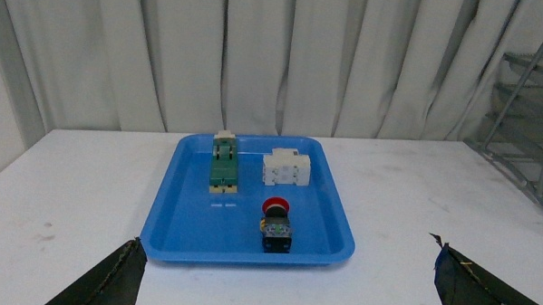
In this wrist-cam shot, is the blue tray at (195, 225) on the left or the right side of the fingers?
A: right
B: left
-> B: left
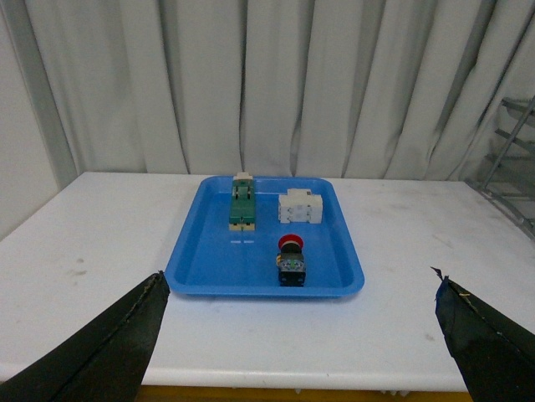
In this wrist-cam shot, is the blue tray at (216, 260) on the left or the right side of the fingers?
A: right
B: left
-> B: left
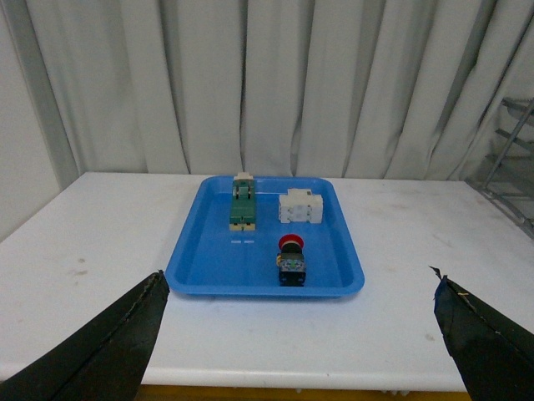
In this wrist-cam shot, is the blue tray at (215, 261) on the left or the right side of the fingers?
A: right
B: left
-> B: left
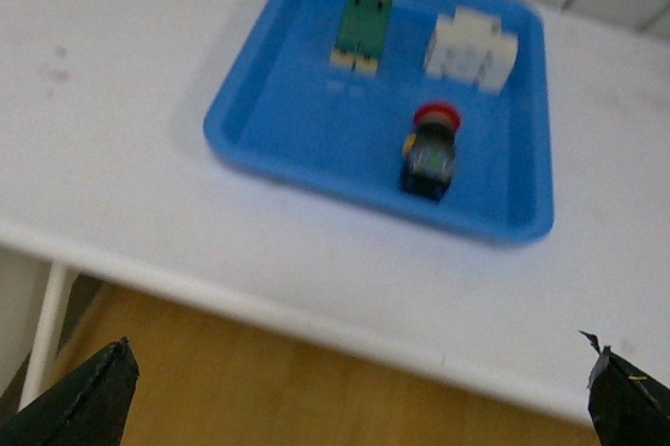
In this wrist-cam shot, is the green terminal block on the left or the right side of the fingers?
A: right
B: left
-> A: right
